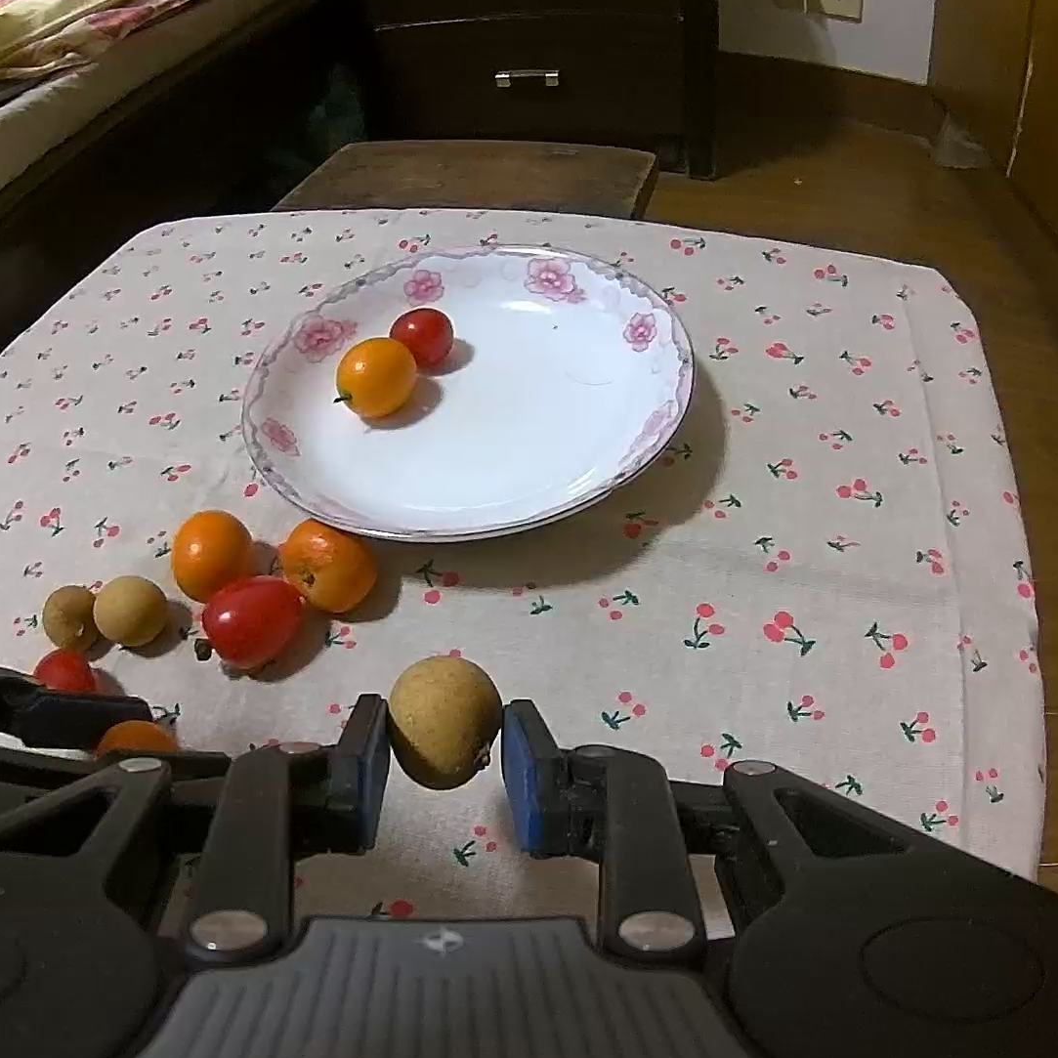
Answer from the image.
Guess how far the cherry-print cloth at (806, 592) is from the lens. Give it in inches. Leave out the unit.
9.2

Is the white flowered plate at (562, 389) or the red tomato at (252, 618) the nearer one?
red tomato

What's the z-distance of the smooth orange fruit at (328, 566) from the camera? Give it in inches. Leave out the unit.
9.7

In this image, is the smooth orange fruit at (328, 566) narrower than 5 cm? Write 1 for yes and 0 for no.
1

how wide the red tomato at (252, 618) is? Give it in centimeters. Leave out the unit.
3.5

